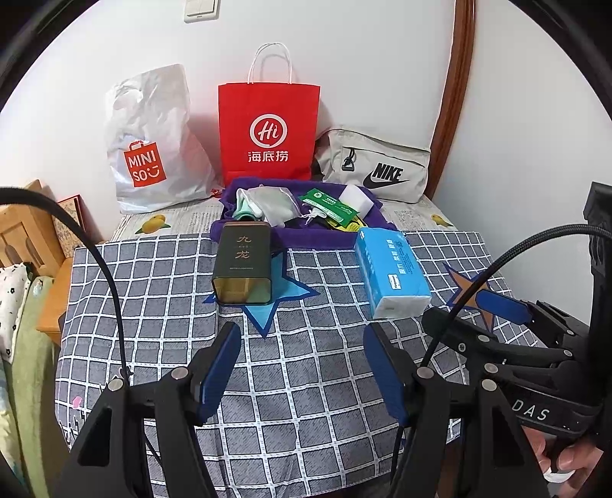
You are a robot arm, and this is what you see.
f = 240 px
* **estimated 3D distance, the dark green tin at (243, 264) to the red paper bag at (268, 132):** 34.6cm
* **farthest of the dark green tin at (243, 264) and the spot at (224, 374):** The dark green tin at (243, 264)
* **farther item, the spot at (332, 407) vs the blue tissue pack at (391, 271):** The blue tissue pack at (391, 271)
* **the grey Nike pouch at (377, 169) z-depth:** 55.2cm
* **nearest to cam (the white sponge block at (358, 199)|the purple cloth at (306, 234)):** The purple cloth
